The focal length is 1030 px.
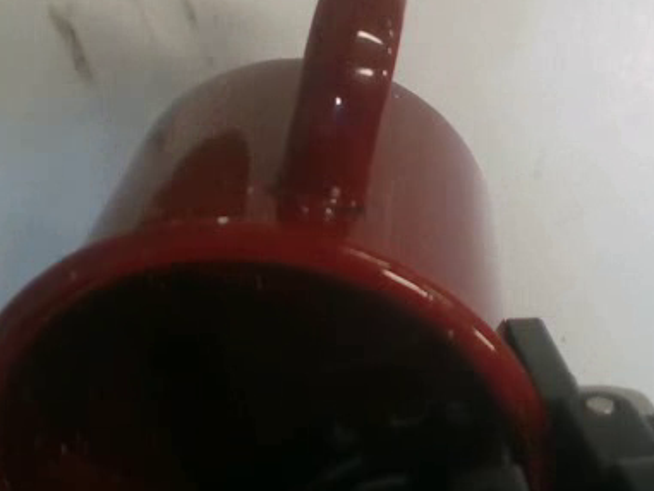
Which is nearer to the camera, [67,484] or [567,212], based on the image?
[67,484]

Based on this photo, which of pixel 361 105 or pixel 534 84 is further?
pixel 534 84

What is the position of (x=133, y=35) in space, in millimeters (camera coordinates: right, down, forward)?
(-54, -59, 289)

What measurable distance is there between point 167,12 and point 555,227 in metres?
0.126

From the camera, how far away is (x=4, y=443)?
16.4cm

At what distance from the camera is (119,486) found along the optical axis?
19.1 centimetres

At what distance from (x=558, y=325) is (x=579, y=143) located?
0.053 m

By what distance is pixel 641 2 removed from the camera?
28.7 centimetres

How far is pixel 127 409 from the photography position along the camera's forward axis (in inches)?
8.02

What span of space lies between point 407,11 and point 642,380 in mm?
127

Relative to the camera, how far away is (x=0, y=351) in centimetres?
14.6

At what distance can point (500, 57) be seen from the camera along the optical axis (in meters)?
0.290

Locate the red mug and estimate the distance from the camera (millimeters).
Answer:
(327,242), 133 millimeters

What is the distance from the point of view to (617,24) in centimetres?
28.8

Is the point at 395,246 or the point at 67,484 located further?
the point at 67,484

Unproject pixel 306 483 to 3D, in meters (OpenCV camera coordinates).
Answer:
(-0.003, 0.030, 0.131)

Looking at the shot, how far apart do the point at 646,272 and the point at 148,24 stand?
0.158m

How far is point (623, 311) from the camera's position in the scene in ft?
0.994
